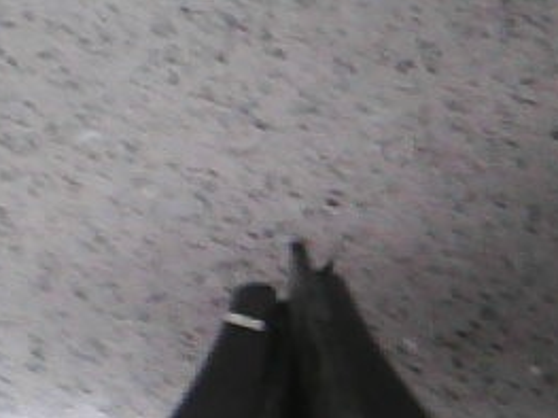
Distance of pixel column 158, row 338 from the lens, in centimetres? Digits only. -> 24.9
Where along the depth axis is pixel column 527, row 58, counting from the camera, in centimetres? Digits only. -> 25.1
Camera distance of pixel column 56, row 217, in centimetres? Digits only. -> 25.1
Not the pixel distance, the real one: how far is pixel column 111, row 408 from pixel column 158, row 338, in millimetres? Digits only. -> 19
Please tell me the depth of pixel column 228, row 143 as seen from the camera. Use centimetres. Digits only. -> 25.2
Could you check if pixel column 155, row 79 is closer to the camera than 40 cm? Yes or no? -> Yes.
